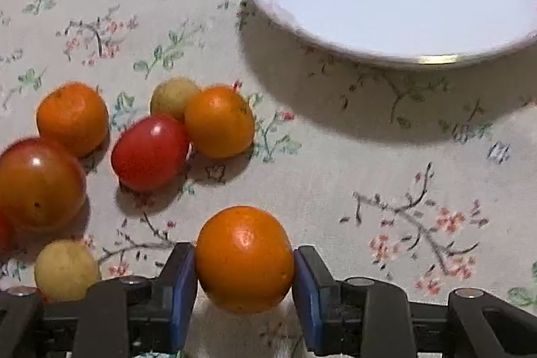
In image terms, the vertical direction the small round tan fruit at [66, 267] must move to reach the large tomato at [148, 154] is up.
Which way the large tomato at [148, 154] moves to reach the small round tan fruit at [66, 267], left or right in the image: left.
